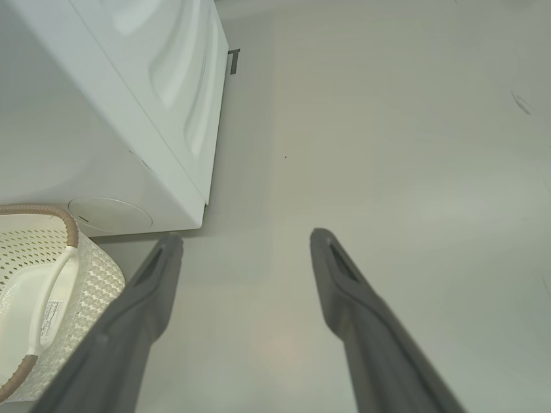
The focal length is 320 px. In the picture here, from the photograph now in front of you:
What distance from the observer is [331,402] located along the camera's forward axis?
0.35m

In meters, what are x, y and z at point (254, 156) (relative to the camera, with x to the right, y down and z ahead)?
(-0.035, -0.085, 0.540)

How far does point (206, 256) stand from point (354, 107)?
347 millimetres

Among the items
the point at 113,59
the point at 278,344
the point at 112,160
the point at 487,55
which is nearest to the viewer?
the point at 113,59

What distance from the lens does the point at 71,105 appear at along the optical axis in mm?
249

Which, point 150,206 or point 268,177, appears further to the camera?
point 268,177

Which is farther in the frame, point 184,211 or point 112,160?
point 184,211

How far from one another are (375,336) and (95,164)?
33.3 centimetres

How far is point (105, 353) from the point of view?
6.2 cm

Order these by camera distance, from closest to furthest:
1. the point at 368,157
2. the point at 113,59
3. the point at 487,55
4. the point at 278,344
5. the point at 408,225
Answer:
the point at 113,59, the point at 278,344, the point at 408,225, the point at 368,157, the point at 487,55

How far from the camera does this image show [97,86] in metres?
0.26

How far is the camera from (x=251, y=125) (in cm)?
57.7

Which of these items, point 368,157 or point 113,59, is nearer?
point 113,59

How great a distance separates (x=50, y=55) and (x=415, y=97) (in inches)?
20.27

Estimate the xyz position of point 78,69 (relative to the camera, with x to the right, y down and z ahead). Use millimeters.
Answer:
(-154, -108, 235)

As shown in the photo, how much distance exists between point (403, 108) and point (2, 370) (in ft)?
2.43

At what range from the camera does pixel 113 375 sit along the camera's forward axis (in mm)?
61

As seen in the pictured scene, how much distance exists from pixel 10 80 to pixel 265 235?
1.102ft

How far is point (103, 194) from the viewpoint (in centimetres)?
37.2

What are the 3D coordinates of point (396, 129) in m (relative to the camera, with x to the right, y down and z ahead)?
(0.188, -0.120, 0.515)

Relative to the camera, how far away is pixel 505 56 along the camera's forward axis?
0.55 meters

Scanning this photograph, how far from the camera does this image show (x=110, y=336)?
0.07m

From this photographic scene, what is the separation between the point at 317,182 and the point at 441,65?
0.31 metres
